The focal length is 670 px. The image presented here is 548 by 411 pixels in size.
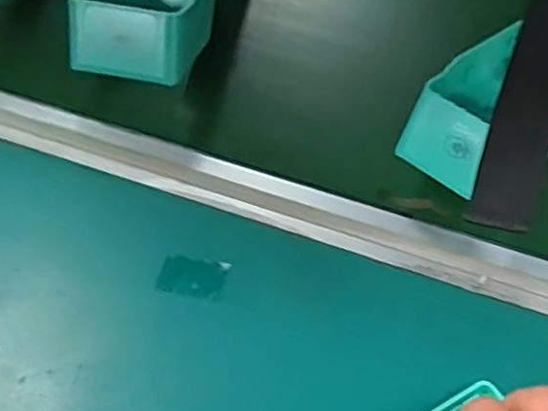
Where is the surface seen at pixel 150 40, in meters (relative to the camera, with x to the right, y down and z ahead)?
(-0.079, -0.108, 0.469)

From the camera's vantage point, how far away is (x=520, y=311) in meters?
0.372

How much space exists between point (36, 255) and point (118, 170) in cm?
15.9

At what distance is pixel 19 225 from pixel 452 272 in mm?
349

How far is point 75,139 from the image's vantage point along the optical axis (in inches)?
19.02

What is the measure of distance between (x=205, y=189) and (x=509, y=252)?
0.651ft

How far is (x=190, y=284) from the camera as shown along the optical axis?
1.318 feet

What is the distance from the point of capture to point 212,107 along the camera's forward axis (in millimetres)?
514

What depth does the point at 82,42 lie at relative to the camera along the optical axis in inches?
18.77

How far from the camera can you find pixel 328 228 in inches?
16.68

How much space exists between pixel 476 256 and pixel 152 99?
0.838 feet

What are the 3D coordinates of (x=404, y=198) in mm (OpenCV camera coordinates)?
(84, -4, 422)

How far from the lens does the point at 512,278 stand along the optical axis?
381 mm

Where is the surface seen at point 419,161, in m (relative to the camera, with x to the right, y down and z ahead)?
(0.092, -0.027, 0.413)

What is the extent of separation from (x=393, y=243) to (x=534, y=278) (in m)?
0.089

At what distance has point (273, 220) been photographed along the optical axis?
16.85 inches

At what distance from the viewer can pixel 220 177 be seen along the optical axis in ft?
1.480
